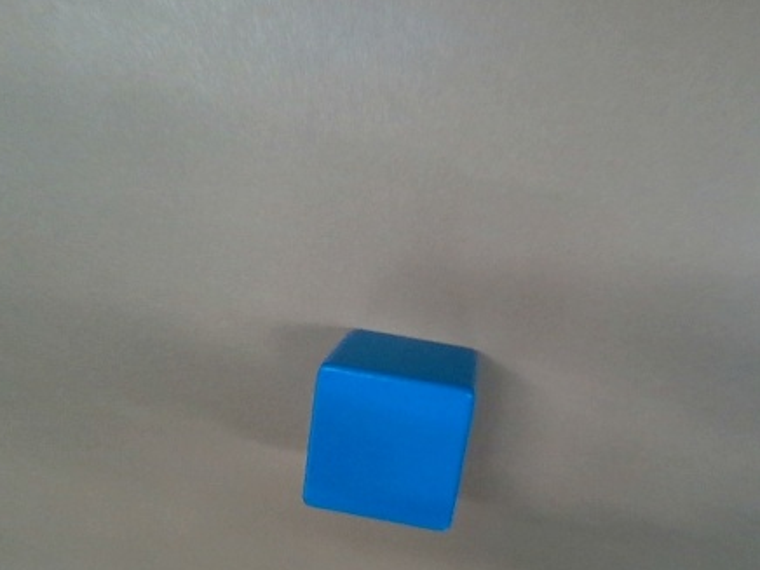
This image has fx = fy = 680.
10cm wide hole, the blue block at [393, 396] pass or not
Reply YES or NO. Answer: YES
